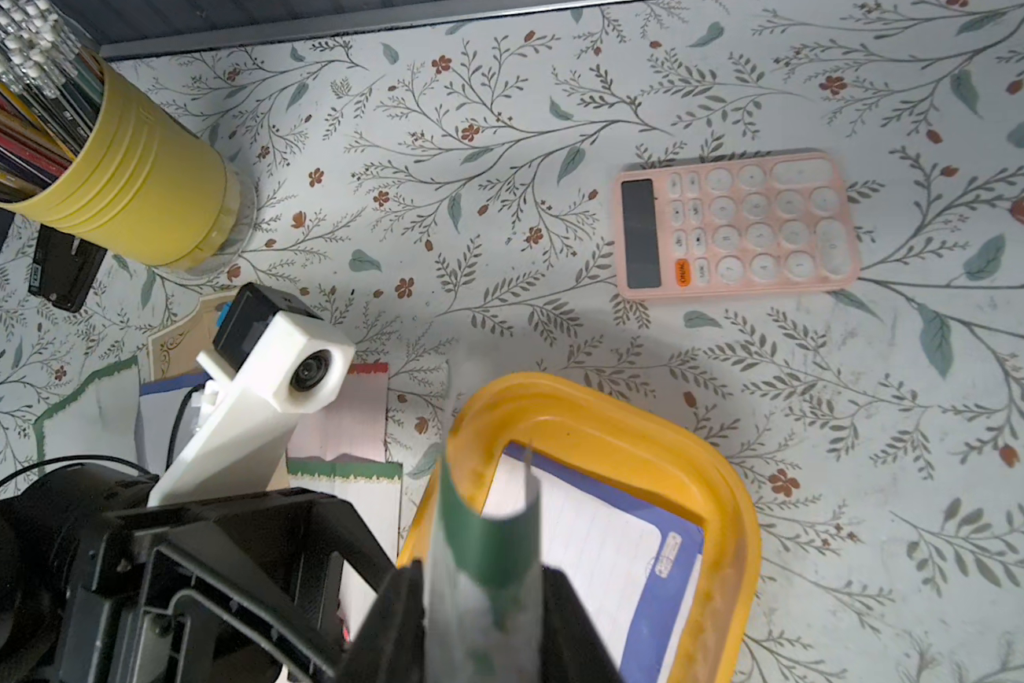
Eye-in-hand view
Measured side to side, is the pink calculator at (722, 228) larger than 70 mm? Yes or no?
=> yes
